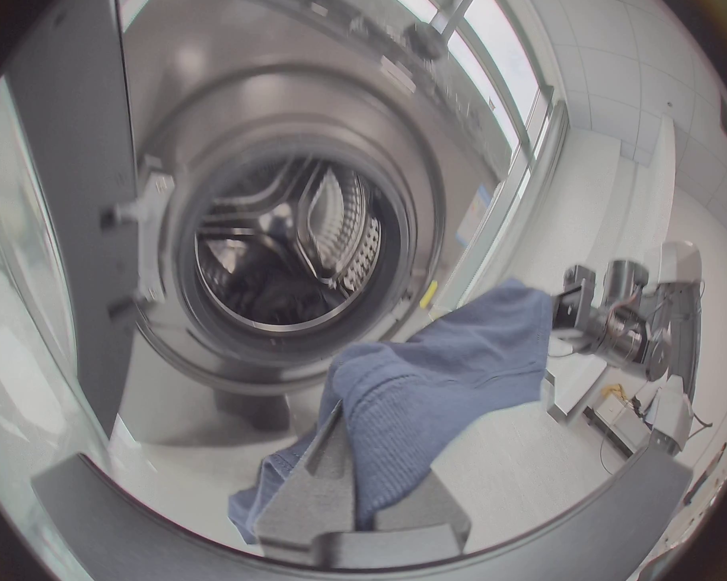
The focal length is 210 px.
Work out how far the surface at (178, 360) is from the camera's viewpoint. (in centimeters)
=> ~21.3 centimeters
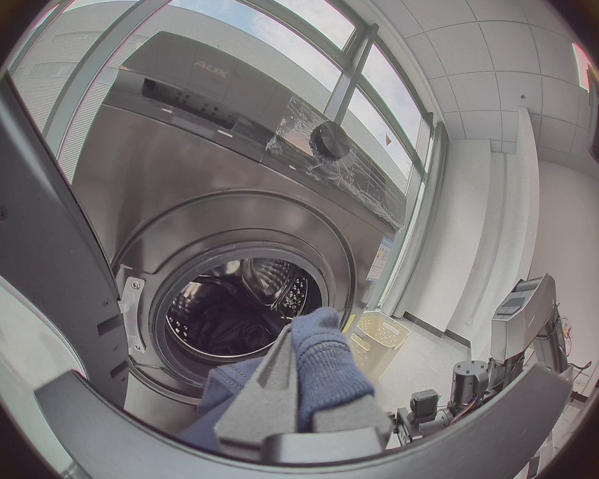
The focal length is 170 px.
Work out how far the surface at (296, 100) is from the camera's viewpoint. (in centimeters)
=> ~18.9 centimeters
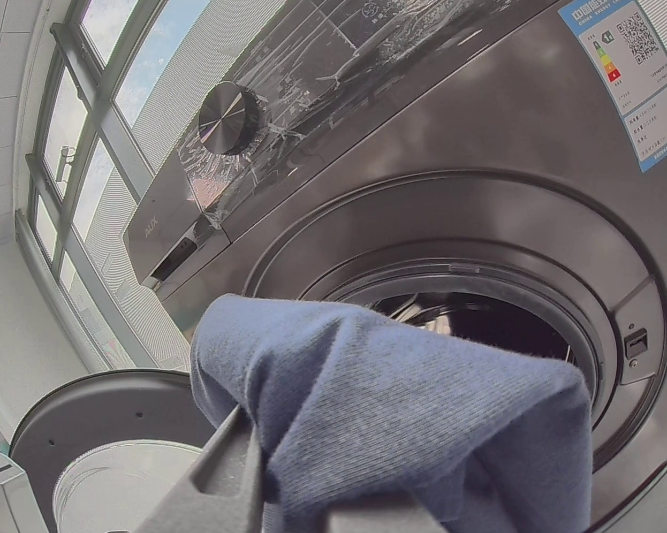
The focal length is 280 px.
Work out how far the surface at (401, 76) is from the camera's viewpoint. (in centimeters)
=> ~14.8 centimeters
